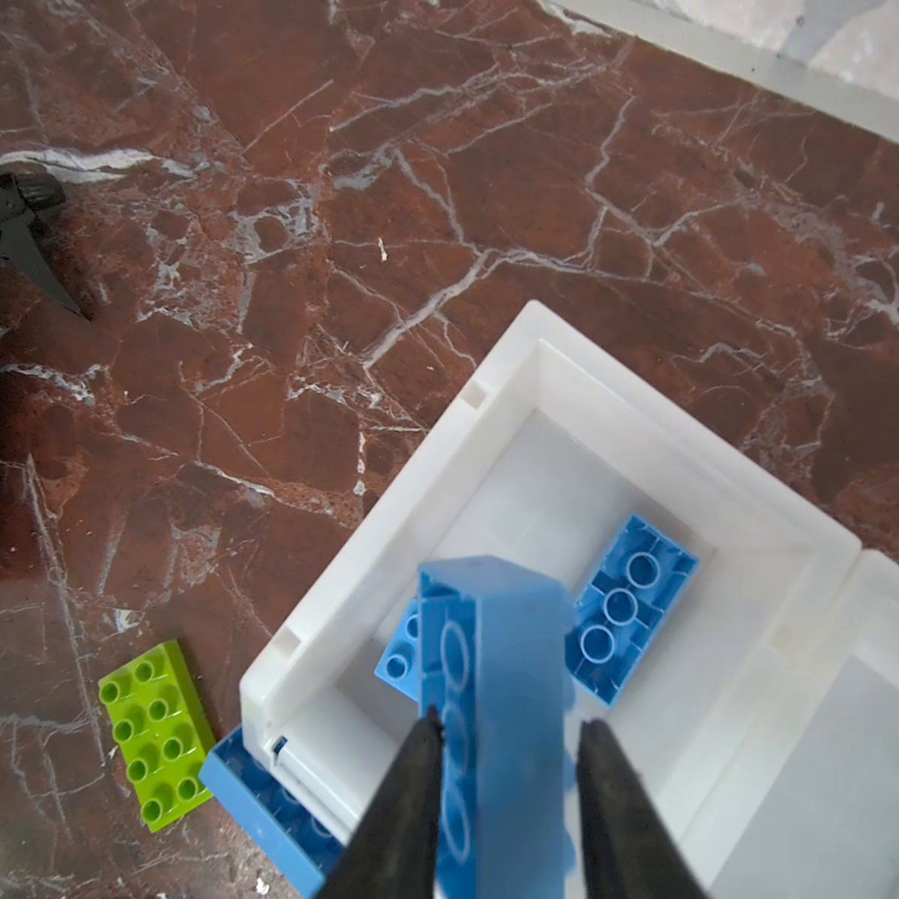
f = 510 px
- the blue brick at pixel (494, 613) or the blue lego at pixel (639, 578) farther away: the blue lego
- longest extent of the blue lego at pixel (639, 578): 2.4 inches
